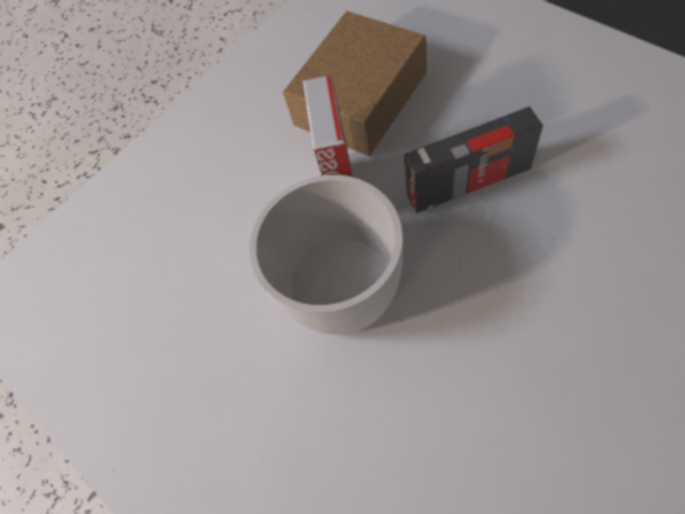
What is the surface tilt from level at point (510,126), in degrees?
1°.
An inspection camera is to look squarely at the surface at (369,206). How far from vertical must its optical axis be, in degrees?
88°.
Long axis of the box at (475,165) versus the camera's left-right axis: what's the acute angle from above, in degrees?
20°.
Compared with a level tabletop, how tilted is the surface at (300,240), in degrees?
78°.
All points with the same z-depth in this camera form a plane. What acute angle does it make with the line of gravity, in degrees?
63°.
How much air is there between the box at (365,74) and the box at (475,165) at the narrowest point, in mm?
33 millimeters.
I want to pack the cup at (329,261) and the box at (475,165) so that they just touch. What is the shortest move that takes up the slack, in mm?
23 millimeters.
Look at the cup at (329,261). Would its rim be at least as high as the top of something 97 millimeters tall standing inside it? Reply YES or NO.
NO.
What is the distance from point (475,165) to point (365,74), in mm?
80 millimeters.
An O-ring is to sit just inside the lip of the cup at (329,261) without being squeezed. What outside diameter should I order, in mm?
59 millimeters.
